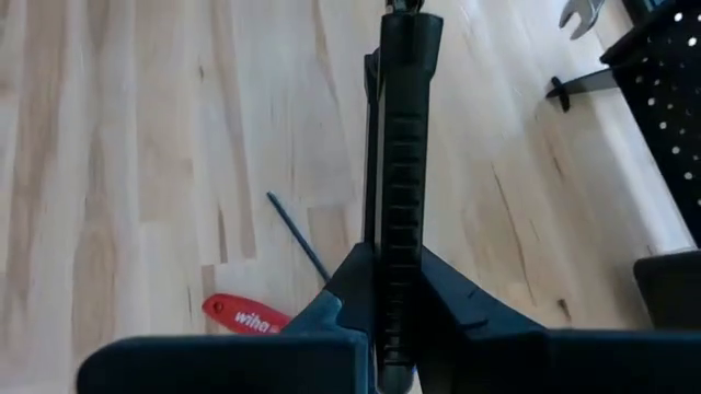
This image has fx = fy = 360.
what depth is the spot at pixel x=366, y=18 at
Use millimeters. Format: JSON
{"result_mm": 363}
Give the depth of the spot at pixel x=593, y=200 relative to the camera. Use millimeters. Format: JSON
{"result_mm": 334}
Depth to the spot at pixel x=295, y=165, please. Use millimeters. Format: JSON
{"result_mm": 306}
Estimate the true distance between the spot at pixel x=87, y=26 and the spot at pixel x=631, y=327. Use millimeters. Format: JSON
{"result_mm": 551}
